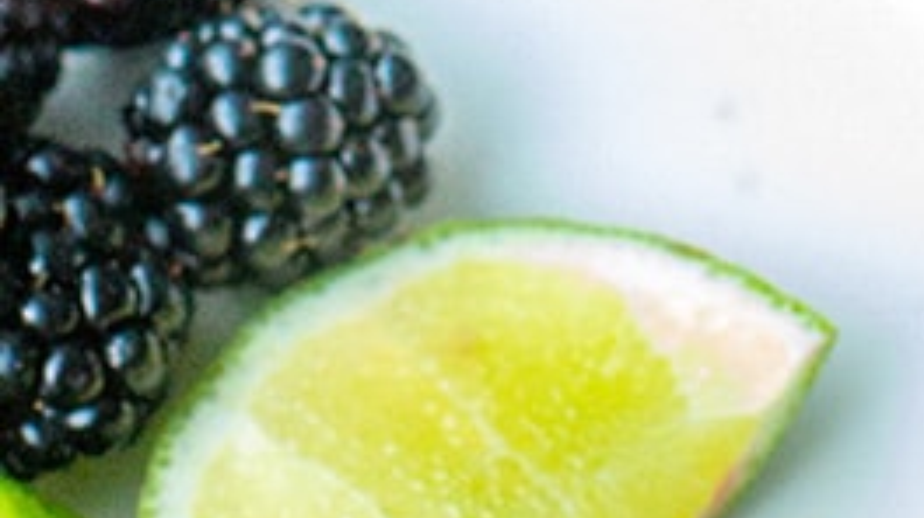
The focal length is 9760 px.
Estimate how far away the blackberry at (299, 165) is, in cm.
65.9
